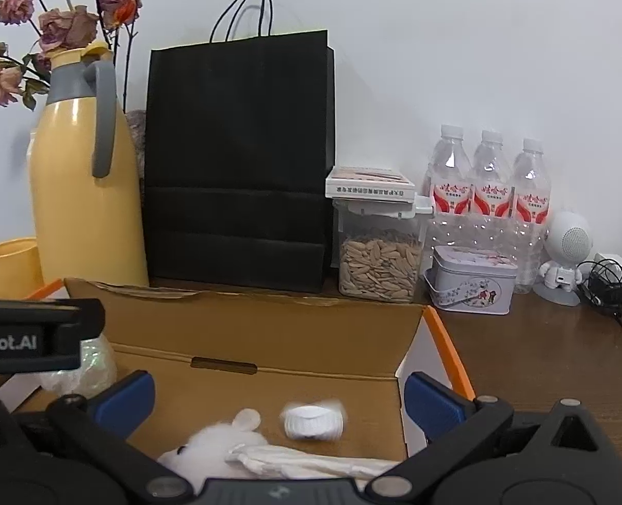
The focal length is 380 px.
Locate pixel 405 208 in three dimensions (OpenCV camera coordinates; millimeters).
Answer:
(105, -49, 414)

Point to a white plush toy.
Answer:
(224,443)

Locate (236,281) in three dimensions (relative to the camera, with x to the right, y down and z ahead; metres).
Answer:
(-0.098, 0.038, 0.500)

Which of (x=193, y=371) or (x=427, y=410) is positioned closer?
(x=427, y=410)

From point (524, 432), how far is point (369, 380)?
0.763 ft

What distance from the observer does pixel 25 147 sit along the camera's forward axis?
624mm

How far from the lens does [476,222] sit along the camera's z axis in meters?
0.496

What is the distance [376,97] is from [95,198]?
398 millimetres

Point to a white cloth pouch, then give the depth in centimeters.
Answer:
(311,464), 12.2 centimeters

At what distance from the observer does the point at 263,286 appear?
19.45 inches

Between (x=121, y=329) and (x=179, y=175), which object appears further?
(x=179, y=175)

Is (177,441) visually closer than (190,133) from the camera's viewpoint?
Yes

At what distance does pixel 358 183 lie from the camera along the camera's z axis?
404mm

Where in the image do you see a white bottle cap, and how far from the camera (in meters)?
(314,420), 0.229 meters

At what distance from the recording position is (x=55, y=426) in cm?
6.7

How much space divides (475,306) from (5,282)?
0.587 meters

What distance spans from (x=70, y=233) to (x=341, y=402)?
1.077ft

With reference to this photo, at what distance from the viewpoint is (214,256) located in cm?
49.7

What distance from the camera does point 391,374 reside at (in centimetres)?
30.1

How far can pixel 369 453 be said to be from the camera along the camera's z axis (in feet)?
0.733
